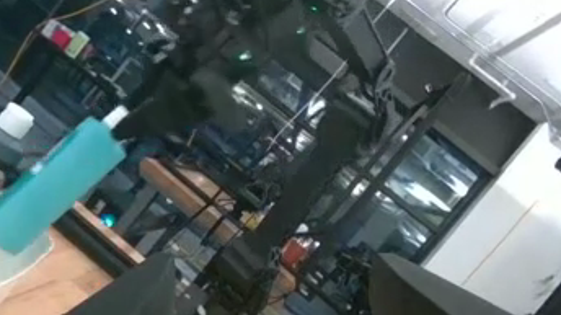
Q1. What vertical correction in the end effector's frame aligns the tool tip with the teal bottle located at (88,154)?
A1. 7.8cm down

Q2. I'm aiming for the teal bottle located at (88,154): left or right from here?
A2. Left

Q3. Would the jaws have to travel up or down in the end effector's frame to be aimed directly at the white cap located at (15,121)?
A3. Down

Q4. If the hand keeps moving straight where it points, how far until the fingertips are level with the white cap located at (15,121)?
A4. ~36.6cm

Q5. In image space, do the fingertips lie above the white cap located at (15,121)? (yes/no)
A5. No

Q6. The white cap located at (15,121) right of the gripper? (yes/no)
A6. No

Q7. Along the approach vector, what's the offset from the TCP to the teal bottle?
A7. ~35.3cm

